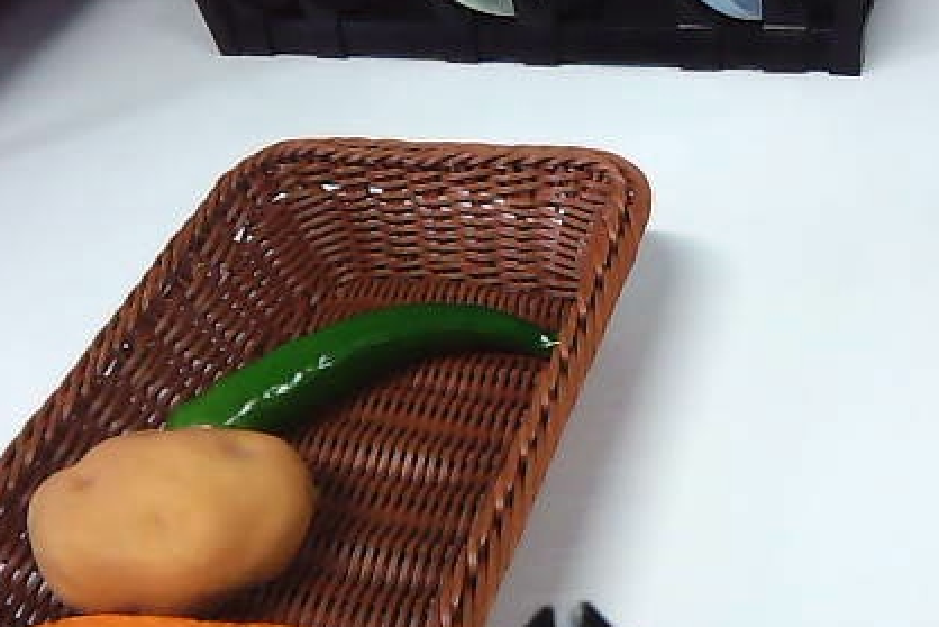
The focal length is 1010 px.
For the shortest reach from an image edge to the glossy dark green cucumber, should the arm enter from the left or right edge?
Left.
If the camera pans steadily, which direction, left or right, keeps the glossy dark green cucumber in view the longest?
Left.
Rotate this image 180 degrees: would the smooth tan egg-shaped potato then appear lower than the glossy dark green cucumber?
No.
